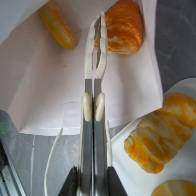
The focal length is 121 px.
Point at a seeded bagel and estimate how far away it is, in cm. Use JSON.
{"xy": [58, 28], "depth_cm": 23.3}
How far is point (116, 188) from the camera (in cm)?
6.5
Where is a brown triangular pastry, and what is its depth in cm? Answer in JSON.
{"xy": [121, 31], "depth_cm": 17.4}
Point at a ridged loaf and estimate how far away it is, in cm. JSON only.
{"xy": [159, 134], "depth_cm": 16.0}
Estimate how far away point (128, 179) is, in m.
0.20
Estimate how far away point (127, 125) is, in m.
0.22
